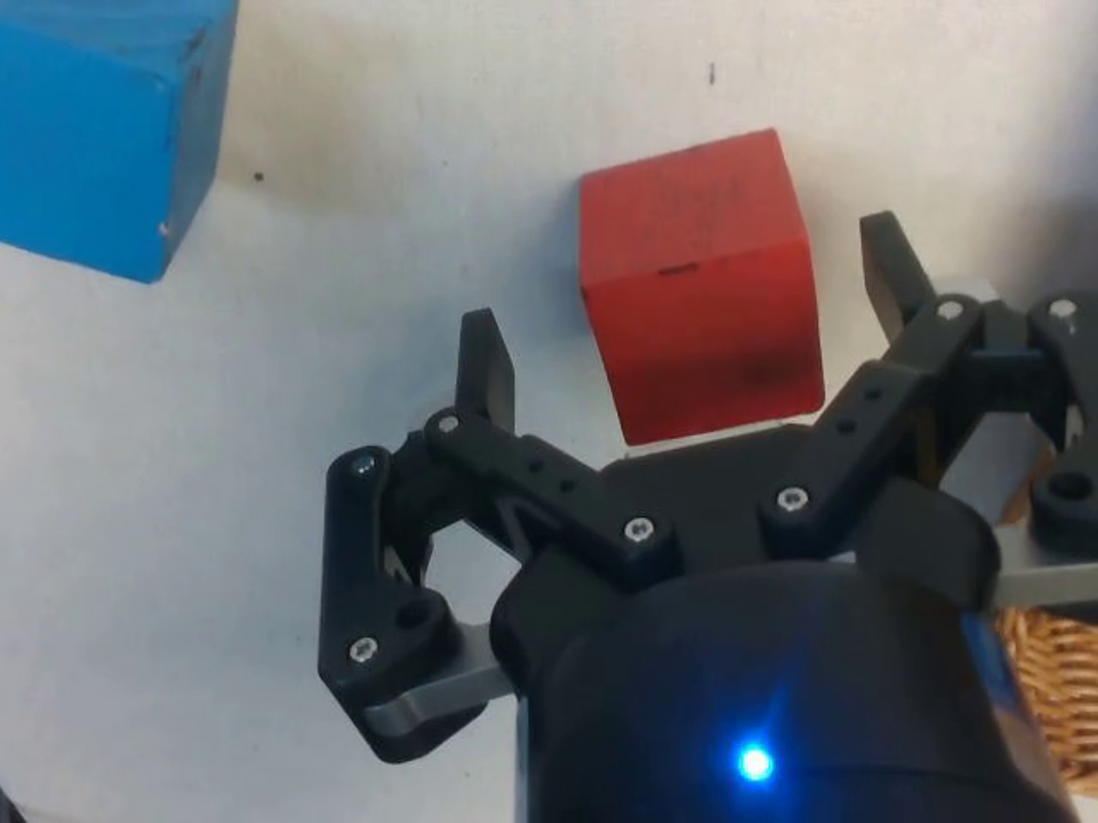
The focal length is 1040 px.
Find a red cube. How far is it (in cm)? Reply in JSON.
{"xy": [695, 280], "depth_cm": 22.1}
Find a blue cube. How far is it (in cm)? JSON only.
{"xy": [105, 131], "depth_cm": 20.2}
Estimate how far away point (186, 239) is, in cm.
27.6
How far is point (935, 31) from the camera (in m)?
0.236
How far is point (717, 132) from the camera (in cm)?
25.3
